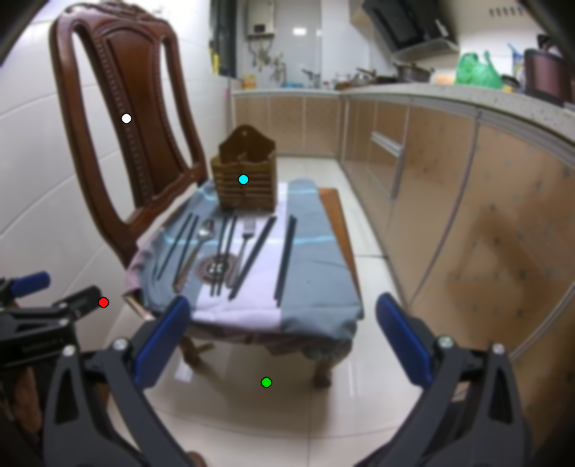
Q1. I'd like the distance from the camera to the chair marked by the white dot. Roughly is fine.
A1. About 12 inches

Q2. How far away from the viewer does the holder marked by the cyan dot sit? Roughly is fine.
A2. About 19 inches

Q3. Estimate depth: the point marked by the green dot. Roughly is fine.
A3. About 22 inches

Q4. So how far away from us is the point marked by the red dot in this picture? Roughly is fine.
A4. About 24 inches

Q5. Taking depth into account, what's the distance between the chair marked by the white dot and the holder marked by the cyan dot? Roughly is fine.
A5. About 12 inches

